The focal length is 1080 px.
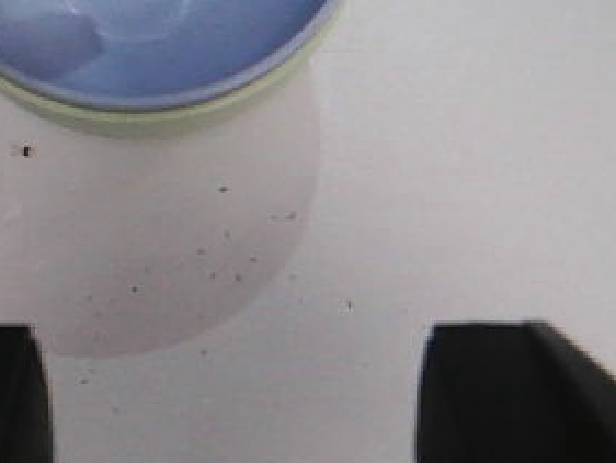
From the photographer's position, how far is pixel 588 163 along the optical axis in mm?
359

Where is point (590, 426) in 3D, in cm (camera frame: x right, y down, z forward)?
(2.4, 1.6, 9.6)

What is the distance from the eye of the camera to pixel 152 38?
34.4 centimetres

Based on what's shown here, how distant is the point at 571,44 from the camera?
37.4 centimetres

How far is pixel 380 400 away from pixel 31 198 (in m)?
0.12

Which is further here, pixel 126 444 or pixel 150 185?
pixel 150 185

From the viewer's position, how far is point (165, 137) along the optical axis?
0.35 metres

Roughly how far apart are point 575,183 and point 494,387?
26.2cm

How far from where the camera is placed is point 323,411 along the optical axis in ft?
1.07

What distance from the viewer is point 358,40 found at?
0.37 meters

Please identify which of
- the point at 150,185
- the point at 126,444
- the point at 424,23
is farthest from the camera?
the point at 424,23

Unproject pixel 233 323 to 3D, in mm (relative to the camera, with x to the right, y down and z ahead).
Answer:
(-23, 28, 331)

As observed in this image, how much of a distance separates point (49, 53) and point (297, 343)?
11.6cm

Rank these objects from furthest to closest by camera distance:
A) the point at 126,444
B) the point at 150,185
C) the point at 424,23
the point at 424,23 → the point at 150,185 → the point at 126,444

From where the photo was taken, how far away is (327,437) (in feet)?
1.06

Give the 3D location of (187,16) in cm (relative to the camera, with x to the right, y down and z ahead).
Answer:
(-3.9, -7.0, 34.7)

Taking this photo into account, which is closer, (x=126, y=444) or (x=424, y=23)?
(x=126, y=444)

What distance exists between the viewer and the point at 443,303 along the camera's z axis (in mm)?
339

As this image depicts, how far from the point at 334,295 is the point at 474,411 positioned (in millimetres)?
235

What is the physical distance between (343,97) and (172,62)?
0.197ft

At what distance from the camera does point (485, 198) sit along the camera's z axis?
35.2 cm

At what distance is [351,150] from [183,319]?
78 millimetres
